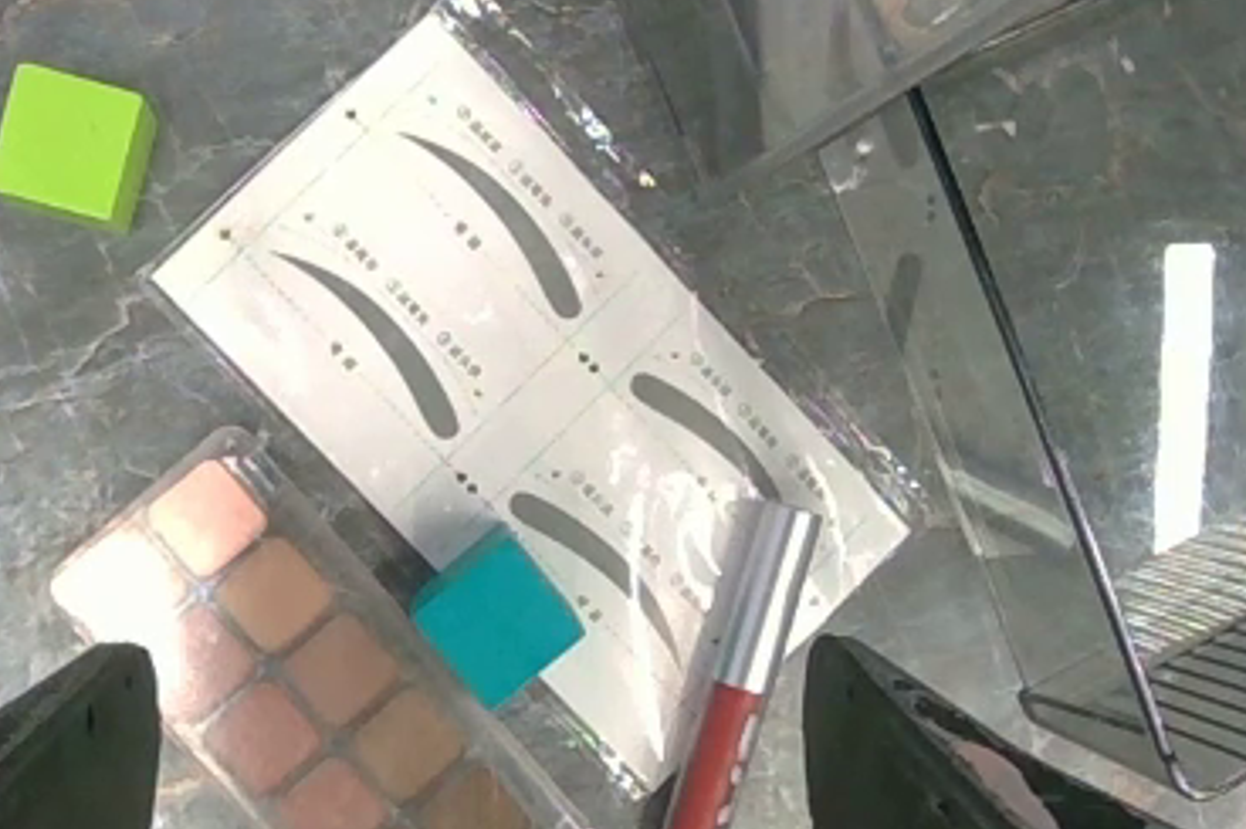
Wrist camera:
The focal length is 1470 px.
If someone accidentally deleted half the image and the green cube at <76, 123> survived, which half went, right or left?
right

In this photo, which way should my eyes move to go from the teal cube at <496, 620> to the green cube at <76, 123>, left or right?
left

